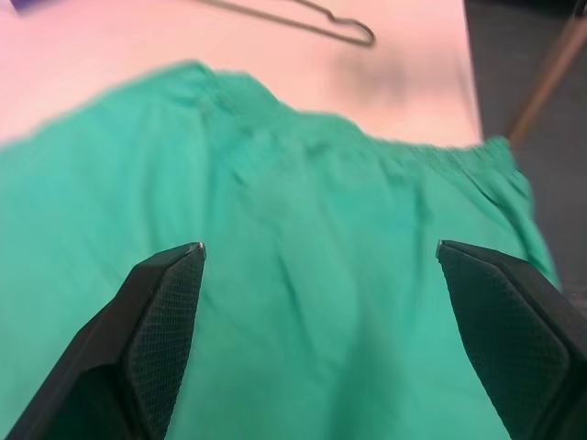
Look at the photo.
(1) Could you estimate how far the point at column 466, row 310 is from the camera in inches? Answer in JSON.
Solution: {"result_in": 3.5}
(2) Between the point at column 185, row 162 and the point at column 141, row 423, which is nearer the lens? Answer in JSON.
Solution: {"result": "point at column 141, row 423"}
(3) Less than 4 in from the camera: is that where the point at column 71, row 165 is? Answer in JSON.
Solution: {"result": false}
(4) Distance of the point at column 556, row 312 from the lens in inches? Answer in JSON.
Solution: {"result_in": 2.5}
(5) So how far away from us is the point at column 553, row 309 in this picture in inches? Answer in JSON.
Solution: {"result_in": 2.5}
(6) Compute the depth of the point at column 552, row 324 in camera coordinates. Use inches. Answer in JSON.
Solution: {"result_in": 2.4}
(7) Judging from the image, how far is the point at column 552, row 324 from the point at column 466, row 310 in inches? Answer in JSON.
Solution: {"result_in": 1.1}
